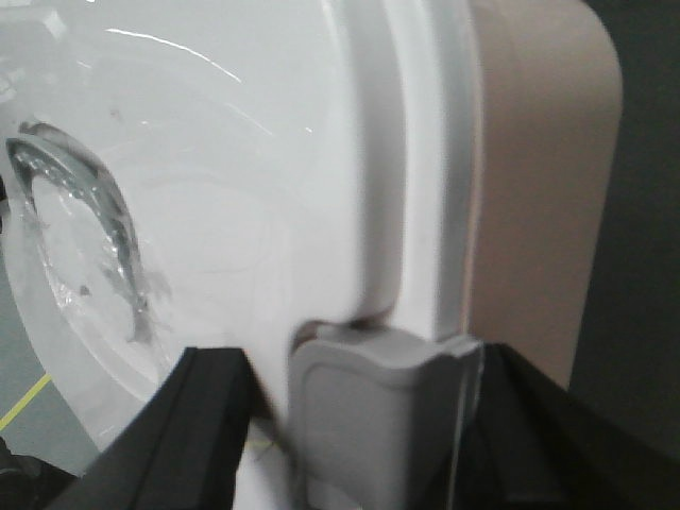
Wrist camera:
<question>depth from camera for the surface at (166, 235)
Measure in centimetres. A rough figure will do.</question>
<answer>Approximately 13cm.</answer>
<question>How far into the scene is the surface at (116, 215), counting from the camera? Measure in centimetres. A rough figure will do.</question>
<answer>15cm from the camera.</answer>
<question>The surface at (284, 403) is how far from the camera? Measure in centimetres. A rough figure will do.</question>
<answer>I'd say 10cm.</answer>
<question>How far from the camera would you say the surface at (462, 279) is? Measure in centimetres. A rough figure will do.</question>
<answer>Roughly 8cm from the viewpoint.</answer>
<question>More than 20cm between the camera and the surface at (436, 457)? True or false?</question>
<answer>False</answer>
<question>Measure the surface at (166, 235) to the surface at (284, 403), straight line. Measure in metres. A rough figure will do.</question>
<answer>approx 0.05m</answer>
